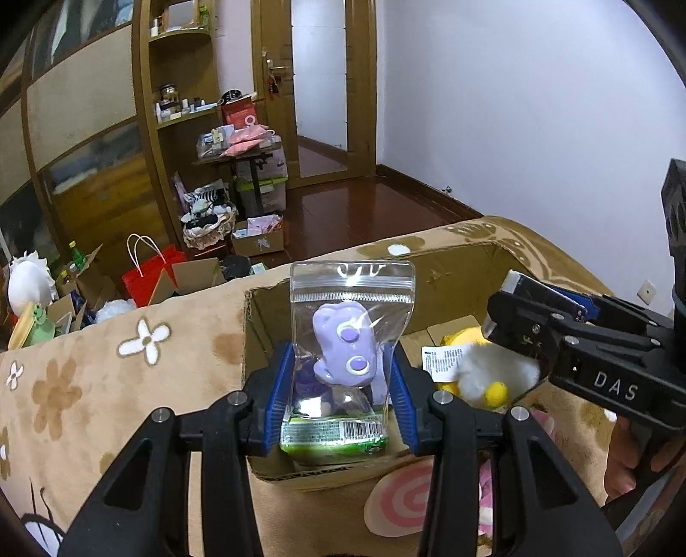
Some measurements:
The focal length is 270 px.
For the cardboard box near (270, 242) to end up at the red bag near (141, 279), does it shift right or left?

Left

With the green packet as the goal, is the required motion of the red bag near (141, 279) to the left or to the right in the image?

Right

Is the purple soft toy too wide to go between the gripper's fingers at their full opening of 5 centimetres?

No

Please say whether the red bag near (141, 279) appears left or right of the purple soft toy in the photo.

Left

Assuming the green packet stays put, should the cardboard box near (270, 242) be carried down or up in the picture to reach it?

Down

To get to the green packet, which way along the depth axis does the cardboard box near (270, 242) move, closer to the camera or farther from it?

Closer

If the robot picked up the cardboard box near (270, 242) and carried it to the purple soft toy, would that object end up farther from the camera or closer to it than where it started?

Closer

